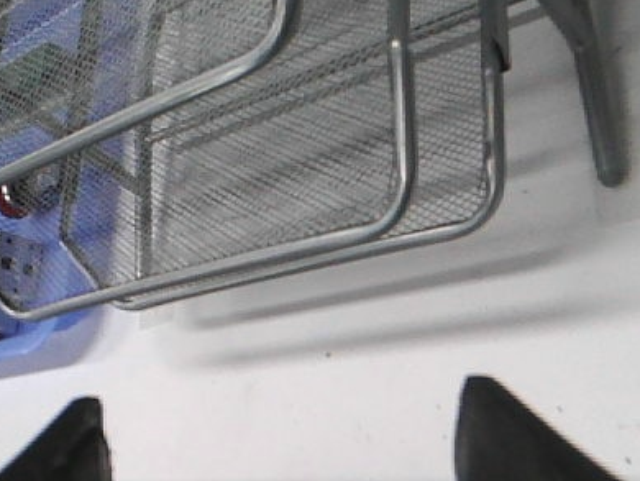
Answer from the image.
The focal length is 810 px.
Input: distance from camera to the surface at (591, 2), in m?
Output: Roughly 0.355 m.
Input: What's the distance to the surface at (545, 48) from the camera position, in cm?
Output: Its depth is about 36.1 cm.
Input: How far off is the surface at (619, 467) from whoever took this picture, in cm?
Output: Depth: 29.3 cm.
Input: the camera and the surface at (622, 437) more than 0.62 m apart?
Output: No
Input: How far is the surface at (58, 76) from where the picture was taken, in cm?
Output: I'd estimate 33.3 cm.
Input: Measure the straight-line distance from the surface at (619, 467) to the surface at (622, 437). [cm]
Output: 1.0 cm
